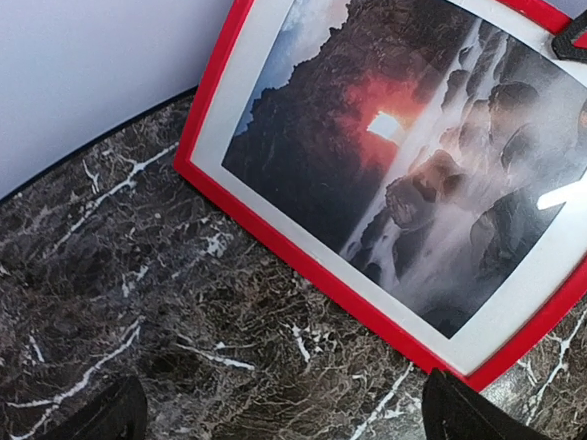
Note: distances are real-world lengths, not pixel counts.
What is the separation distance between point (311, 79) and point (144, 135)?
276 mm

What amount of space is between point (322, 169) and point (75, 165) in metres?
0.365

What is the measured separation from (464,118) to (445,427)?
0.236 meters

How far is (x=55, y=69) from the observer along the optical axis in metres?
0.344

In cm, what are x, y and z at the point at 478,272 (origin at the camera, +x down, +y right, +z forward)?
(4.6, 16.1, 26.7)

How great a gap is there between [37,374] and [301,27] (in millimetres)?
483

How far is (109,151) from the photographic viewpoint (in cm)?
43.9

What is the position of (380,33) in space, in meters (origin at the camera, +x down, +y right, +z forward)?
(-0.158, 0.076, 0.257)

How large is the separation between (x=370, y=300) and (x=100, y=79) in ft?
1.470

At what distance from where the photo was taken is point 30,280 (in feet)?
1.155

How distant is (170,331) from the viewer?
335mm

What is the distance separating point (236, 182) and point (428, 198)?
7.97 inches

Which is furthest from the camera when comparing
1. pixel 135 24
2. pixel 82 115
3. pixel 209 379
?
pixel 82 115

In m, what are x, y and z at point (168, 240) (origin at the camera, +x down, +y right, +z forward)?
(0.024, -0.145, 0.380)

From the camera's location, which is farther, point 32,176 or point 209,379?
point 32,176

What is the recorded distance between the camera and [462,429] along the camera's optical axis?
70 mm

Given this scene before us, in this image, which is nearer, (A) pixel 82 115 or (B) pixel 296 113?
(B) pixel 296 113

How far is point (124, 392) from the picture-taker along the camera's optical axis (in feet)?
0.258

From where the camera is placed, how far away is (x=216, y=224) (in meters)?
0.389

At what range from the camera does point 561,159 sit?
21.1cm

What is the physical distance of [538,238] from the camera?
234 mm

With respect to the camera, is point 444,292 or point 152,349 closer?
point 444,292

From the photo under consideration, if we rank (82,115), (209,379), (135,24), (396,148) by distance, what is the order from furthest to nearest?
(82,115)
(135,24)
(209,379)
(396,148)
